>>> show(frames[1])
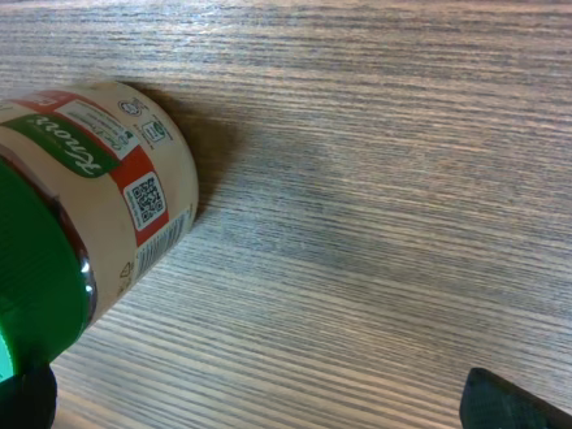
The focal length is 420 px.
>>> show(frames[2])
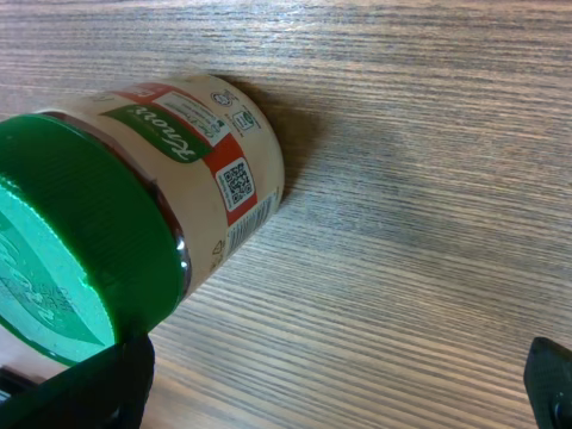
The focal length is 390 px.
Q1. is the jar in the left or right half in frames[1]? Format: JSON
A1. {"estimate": "left"}

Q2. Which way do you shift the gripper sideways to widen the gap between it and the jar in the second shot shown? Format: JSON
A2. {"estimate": "right"}

